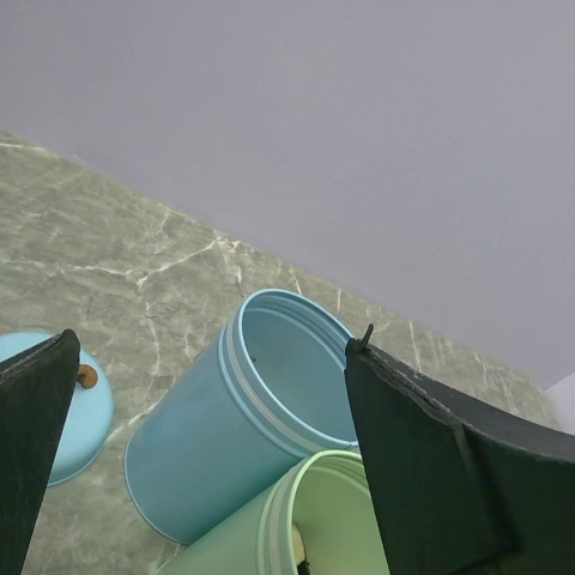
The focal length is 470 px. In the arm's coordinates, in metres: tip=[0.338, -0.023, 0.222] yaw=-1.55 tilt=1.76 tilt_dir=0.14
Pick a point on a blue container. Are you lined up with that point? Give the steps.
Blue container: at (258, 404)
Going straight down, the gripper lands at: (25, 574)
Offset right in the picture ≈ 0.062 m
Offset up in the picture ≈ 0.047 m
Picture right, in the arm's axes = (cos(yaw), sin(yaw)) = (cos(-1.55), sin(-1.55)) = (0.021, -1.000)
Picture up, in the arm's axes = (-sin(yaw), cos(yaw)) = (1.000, 0.021)
Move = offset right * picture right + offset up * picture up = 0.062 * (0.021, -1.000) + 0.047 * (1.000, 0.021) = (0.048, -0.061) m
Goal = tip + move = (0.338, -0.023) + (0.048, -0.061) = (0.386, -0.084) m
Length of the move = sqrt(0.048^2 + (-0.061)^2) = 0.078 m
Lined up (within 0.02 m)? 0.078 >= 0.02, so no
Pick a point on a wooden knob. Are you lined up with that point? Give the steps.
Wooden knob: at (88, 374)
Going straight down, the gripper lands at: (25, 574)
Offset right in the picture ≈ -0.008 m (as if seen from straight overhead; perspective puts the point's pixel right of the landing spot)
Offset up in the picture ≈ 0.119 m
Picture right, in the arm's axes = (cos(yaw), sin(yaw)) = (cos(-1.55), sin(-1.55)) = (0.021, -1.000)
Picture up, in the arm's axes = (-sin(yaw), cos(yaw)) = (1.000, 0.021)
Move = offset right * picture right + offset up * picture up = -0.008 * (0.021, -1.000) + 0.119 * (1.000, 0.021) = (0.119, 0.010) m
Goal = tip + move = (0.338, -0.023) + (0.119, 0.010) = (0.457, -0.013) m
Length of the move = sqrt(0.119^2 + 0.010^2) = 0.119 m
Lined up (within 0.02 m)? 0.119 >= 0.02, so no
